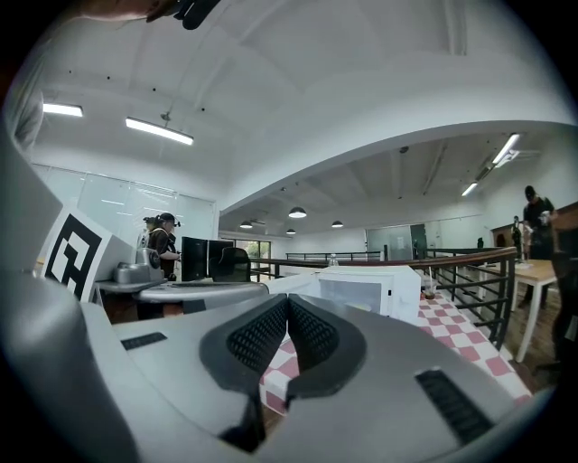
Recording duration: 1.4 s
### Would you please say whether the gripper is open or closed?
It looks closed, or nearly so.

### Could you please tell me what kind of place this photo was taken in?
It was taken indoors, in a large white-walled room that looks like an office or workshop.

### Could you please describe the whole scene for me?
A grey gripper with dark, textured fingers fills the foreground, with a white microwave-like appliance and a red-and-white checked surface just beyond it. Behind them is a bright room with dark railings, ceiling lights, and a desk with monitors and an office chair. People are standing on the left and right sides of the room.

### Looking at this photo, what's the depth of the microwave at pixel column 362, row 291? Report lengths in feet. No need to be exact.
Depth: 2 feet.

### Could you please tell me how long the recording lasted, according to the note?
1.4 s

